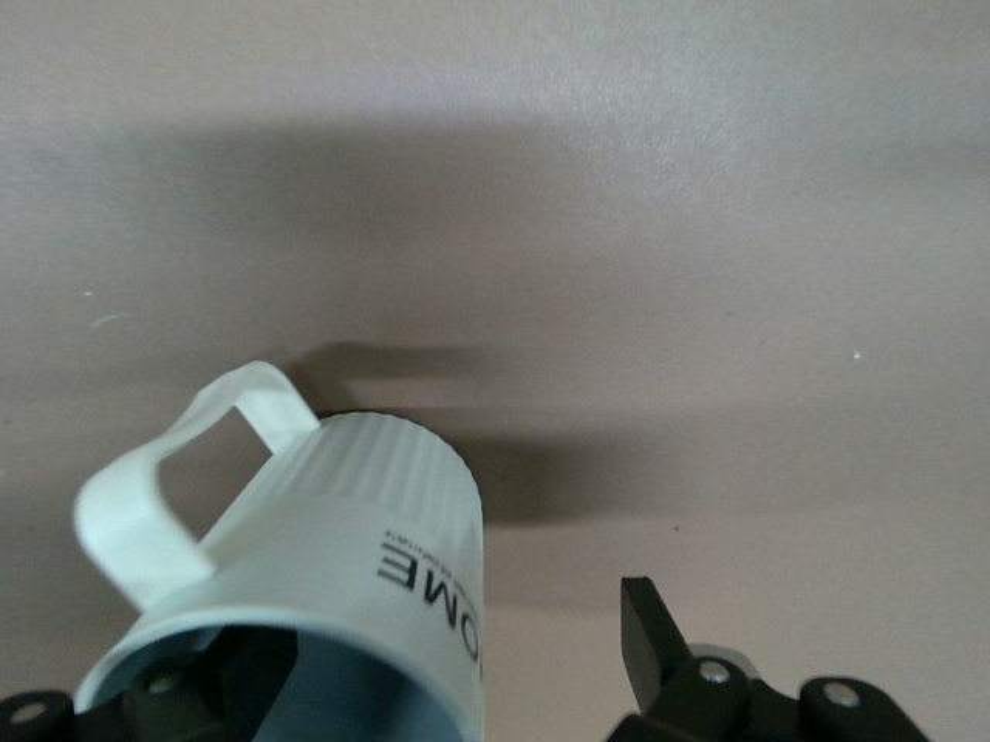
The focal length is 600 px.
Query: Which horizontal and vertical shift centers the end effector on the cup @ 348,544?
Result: 22 mm to the left / 27 mm up
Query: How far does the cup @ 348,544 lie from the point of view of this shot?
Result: 128 mm
